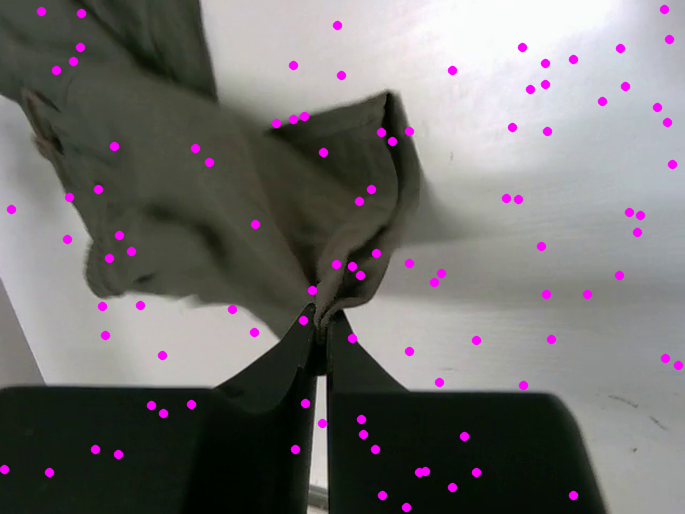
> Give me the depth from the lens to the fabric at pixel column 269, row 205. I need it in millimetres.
284 mm
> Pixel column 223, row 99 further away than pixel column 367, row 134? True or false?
True
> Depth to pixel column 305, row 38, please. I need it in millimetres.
282 mm
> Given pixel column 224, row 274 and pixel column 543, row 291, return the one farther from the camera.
Pixel column 224, row 274
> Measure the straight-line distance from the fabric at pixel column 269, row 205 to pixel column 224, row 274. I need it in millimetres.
86 mm
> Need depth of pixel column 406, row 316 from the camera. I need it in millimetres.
318 mm
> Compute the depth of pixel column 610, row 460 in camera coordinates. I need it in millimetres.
278 mm
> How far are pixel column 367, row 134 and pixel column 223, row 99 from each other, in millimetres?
133 mm
